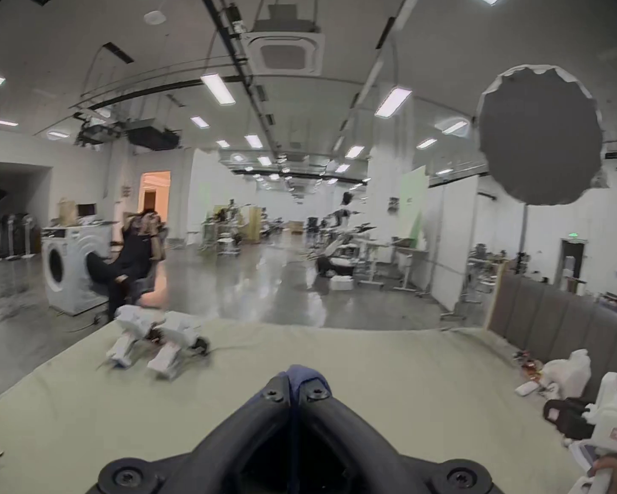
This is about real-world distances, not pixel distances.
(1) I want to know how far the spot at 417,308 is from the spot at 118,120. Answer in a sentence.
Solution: In the real scene, the spot at 417,308 and the spot at 118,120 are separated by 8.170 m, point to point.
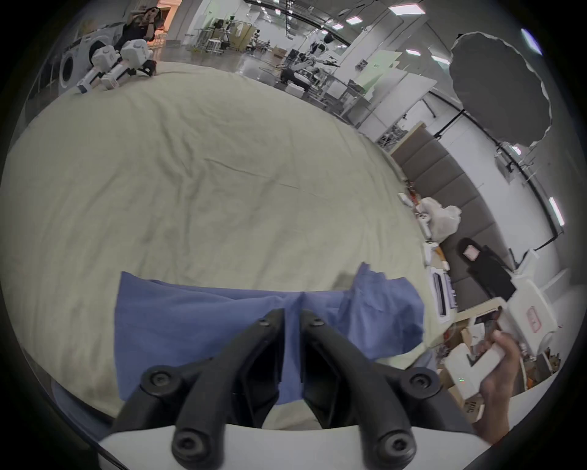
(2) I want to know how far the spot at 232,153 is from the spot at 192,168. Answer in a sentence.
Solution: In the real scene, the spot at 232,153 and the spot at 192,168 are separated by 0.084 m, point to point.
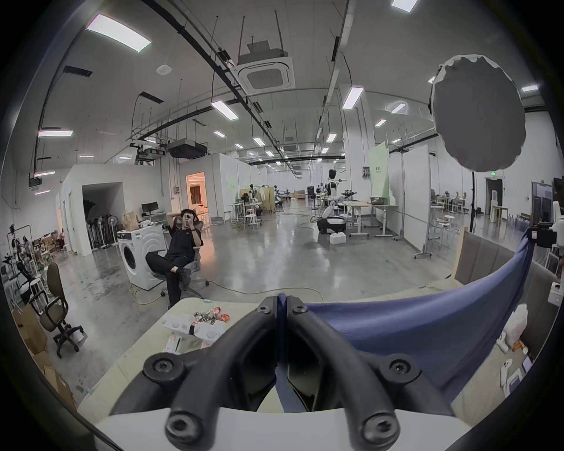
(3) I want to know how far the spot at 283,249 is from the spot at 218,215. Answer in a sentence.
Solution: In the real scene, the spot at 283,249 and the spot at 218,215 are separated by 4.224 m, point to point.
